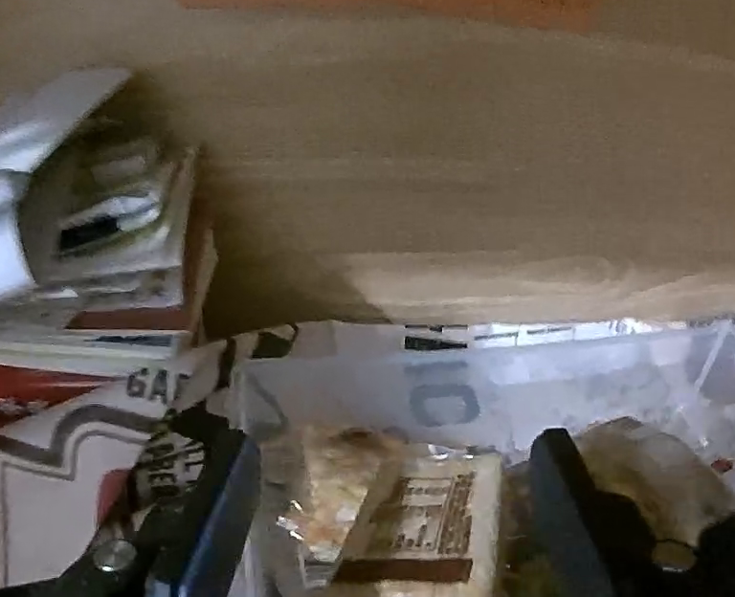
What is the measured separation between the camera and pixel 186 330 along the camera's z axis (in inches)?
8.38

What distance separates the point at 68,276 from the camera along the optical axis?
0.185 m

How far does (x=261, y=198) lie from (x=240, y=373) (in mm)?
108

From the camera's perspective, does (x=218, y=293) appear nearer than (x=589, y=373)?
Yes

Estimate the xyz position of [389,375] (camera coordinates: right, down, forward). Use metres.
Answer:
(0.013, 0.045, 0.341)

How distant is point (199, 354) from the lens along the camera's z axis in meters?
0.223

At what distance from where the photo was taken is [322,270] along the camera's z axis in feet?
1.089

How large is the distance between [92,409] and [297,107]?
169 mm

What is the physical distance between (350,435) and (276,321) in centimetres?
13.1

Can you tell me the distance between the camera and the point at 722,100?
294 millimetres

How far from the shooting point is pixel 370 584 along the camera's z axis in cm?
11.6

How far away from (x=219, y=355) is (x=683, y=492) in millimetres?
179

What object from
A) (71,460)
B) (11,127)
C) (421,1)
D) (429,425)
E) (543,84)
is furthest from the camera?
(429,425)

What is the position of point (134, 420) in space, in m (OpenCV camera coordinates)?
(-0.088, 0.046, 0.205)

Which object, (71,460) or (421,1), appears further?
(421,1)

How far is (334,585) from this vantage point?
0.118m

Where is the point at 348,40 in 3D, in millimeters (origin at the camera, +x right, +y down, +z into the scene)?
(-10, -122, 260)

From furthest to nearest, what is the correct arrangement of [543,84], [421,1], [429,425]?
[429,425]
[543,84]
[421,1]

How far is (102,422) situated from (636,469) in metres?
0.185

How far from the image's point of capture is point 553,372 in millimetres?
358

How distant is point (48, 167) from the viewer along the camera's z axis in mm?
193

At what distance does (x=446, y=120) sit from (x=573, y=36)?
8.1cm

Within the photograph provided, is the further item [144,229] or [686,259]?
[686,259]
